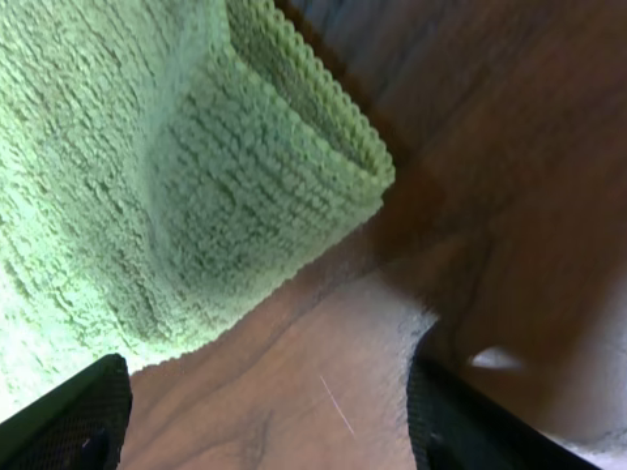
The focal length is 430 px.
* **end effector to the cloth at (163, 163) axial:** 17 millimeters
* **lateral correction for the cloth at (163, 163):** left
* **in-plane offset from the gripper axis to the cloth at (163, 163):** left by 22 millimeters and up by 47 millimeters
